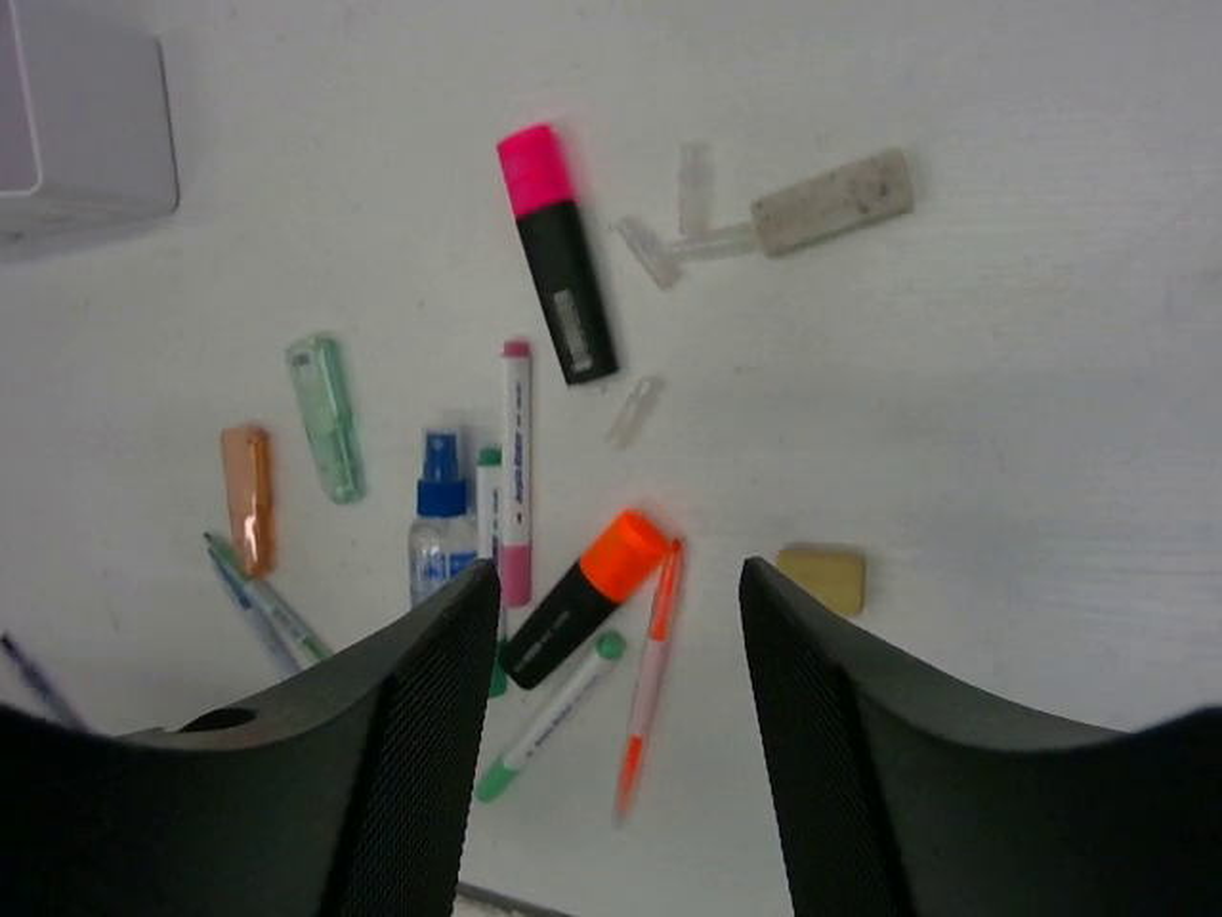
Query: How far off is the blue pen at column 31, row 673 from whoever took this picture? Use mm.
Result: roughly 556mm
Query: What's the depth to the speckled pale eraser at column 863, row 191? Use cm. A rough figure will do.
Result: roughly 26cm
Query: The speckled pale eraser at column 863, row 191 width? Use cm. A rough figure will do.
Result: roughly 2cm
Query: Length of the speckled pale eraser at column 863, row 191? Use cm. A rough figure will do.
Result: roughly 5cm
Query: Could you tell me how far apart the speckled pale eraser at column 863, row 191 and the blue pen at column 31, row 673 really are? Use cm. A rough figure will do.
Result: roughly 66cm
